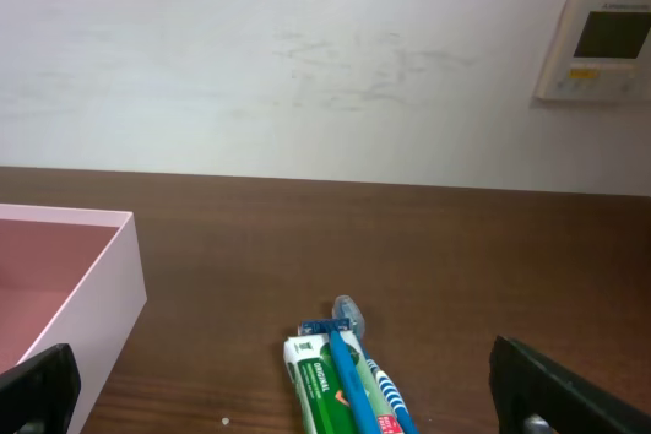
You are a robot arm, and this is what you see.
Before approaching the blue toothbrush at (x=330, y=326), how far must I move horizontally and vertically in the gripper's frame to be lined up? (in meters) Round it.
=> Right: 0.05 m; down: 0.13 m.
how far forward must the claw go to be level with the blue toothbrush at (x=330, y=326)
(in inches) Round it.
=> 7 in.
